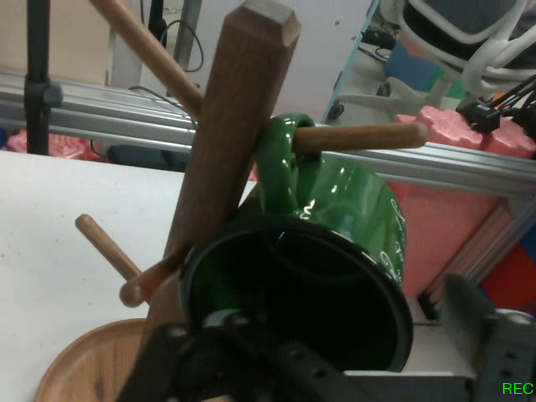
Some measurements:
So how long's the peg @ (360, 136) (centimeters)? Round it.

5

